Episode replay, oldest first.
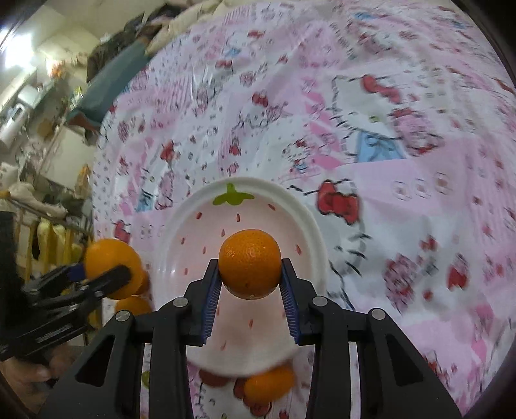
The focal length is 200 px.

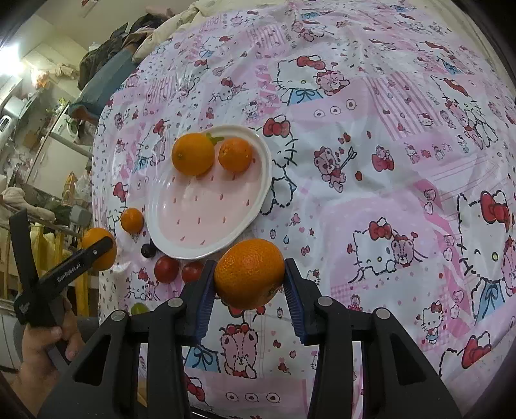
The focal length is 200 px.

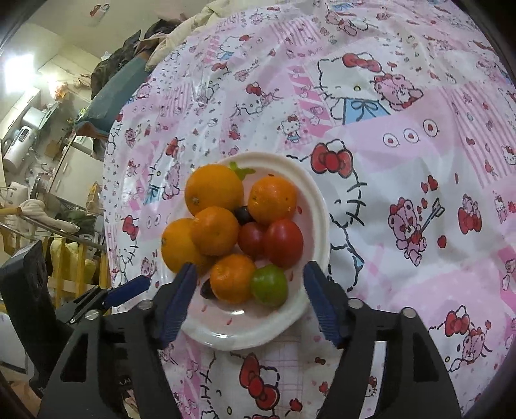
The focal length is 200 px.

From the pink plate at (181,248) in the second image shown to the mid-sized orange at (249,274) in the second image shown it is 16.4 cm.
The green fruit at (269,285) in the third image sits 13.9 cm from the camera.
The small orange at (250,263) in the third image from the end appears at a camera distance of 10.4 cm.
